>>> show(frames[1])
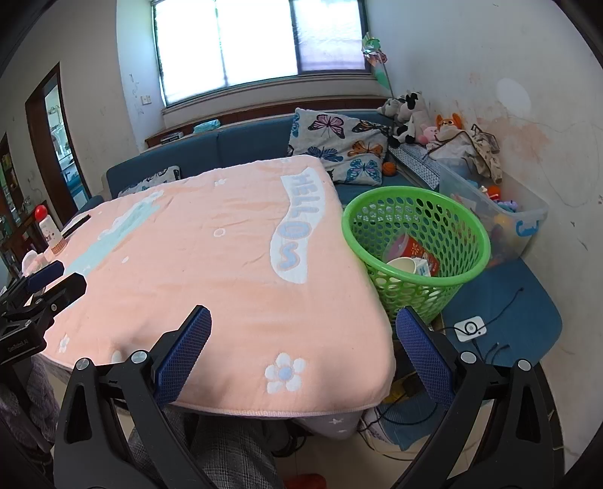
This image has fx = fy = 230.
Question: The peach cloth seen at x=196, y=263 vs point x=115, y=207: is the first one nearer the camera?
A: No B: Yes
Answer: B

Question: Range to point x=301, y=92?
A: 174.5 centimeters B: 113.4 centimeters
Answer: A

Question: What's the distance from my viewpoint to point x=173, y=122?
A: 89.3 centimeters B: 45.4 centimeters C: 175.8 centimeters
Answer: C

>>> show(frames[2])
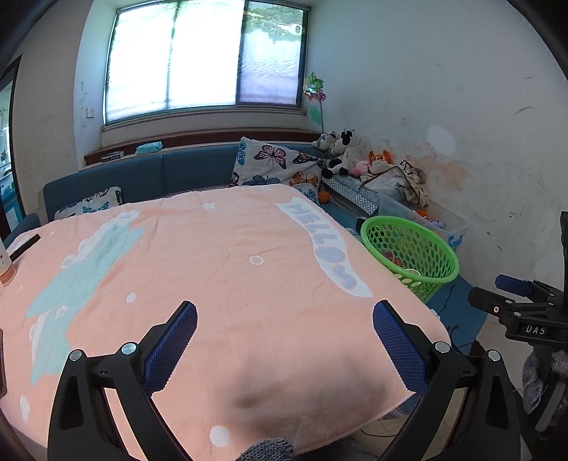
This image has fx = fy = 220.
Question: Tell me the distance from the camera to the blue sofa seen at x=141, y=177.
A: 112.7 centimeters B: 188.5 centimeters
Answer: A

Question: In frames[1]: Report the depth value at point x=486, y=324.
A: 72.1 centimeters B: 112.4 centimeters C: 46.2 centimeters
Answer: C

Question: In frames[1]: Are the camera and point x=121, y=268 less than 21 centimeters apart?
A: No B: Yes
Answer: A

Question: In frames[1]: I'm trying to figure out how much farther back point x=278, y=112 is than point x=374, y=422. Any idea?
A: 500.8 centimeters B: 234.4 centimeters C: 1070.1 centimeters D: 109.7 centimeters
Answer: D

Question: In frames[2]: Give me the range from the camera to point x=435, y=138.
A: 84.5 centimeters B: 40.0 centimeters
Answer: A

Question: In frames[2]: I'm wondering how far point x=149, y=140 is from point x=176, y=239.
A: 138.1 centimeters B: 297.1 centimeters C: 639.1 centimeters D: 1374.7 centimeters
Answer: A

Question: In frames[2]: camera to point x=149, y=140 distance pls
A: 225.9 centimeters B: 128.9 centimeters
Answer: B

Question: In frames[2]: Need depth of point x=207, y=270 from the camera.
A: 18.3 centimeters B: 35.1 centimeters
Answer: B

